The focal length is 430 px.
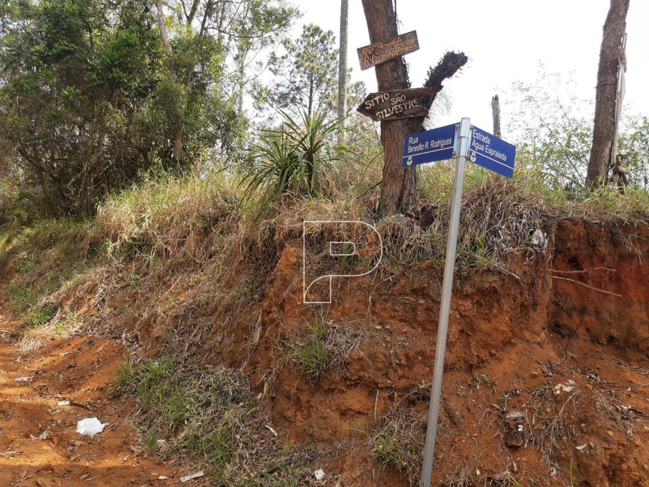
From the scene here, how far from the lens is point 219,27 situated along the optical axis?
11023mm

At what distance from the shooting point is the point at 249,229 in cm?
481

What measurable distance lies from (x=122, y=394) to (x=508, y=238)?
395 centimetres

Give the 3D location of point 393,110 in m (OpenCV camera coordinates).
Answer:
(0.61, -1.17, 3.80)

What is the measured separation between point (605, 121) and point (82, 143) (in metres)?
9.12

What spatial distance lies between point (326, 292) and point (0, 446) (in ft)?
9.44

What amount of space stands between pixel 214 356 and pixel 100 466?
4.22ft

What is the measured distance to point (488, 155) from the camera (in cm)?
272

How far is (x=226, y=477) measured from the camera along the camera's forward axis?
10.3 ft

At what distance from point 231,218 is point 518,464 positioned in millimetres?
4075

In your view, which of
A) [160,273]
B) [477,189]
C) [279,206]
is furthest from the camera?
[160,273]

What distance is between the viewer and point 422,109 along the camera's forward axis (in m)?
3.68

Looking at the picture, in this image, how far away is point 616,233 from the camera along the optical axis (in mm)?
3752

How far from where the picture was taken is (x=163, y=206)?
6477mm

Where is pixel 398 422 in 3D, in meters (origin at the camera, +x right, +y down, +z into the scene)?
(0.53, 1.28, 3.11)

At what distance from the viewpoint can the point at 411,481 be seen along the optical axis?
2.83 metres

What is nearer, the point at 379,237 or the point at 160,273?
the point at 379,237

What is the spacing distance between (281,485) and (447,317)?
1674 mm

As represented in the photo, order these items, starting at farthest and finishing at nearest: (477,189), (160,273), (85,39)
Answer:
(85,39) → (160,273) → (477,189)

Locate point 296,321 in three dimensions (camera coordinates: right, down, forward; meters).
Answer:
(-0.24, 0.68, 3.78)

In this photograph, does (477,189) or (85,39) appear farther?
(85,39)

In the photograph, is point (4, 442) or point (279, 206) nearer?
point (4, 442)

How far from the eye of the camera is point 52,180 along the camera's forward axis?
947 centimetres
